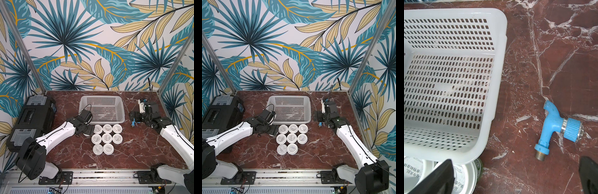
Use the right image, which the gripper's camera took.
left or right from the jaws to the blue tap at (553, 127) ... right
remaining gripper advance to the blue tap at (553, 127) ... 5 inches
